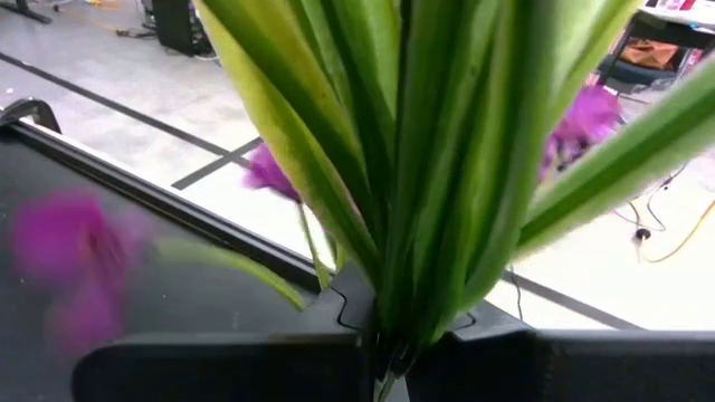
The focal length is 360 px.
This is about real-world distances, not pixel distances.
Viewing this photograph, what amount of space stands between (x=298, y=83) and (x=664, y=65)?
147.42 inches

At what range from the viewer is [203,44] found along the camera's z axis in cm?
326.6

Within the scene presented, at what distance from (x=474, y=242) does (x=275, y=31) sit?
53 millimetres

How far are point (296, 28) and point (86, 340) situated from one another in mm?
386

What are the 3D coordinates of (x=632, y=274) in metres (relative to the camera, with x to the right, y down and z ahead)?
(1.335, 0.366, 1.734)

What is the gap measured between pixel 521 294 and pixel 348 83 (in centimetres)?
170.1

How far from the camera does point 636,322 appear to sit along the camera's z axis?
150.3cm

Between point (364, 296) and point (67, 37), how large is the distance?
14.160 feet

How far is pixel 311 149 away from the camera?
0.237 feet

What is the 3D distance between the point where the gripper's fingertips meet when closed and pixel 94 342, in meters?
0.348

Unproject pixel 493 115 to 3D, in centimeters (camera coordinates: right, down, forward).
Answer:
(2.4, -1.4, 6.2)

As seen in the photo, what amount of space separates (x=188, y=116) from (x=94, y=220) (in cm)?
214.2

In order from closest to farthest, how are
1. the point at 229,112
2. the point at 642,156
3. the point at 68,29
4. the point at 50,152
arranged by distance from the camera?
1. the point at 642,156
2. the point at 50,152
3. the point at 229,112
4. the point at 68,29

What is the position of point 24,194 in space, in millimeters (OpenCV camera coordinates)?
(-430, -4, 467)

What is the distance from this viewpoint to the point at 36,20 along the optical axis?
135.13 inches

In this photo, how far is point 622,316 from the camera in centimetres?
151.6

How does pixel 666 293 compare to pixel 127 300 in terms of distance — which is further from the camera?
pixel 666 293

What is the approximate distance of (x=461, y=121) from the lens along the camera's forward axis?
0.063 m

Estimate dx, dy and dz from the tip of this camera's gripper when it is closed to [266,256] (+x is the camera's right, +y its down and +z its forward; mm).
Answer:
(-115, 49, 315)

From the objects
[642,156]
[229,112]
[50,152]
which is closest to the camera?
[642,156]

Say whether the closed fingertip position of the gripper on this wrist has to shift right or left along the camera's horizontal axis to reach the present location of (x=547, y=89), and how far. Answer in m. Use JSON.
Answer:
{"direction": "right", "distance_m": 0.022}

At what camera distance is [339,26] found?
6.5 cm

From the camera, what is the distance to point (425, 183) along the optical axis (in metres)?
0.068

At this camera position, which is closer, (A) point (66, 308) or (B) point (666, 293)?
(A) point (66, 308)

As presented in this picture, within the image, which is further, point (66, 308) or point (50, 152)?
point (50, 152)

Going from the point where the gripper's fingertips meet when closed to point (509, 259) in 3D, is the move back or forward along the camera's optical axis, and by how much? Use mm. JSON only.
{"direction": "back", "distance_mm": 39}

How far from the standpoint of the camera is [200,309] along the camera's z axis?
1.205 feet
